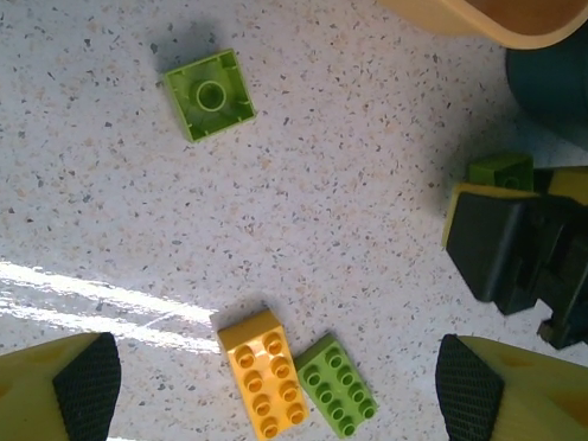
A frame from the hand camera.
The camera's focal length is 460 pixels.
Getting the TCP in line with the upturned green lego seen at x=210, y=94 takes 3.0 cm left and 1.8 cm up.
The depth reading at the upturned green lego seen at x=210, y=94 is 20.0 cm.
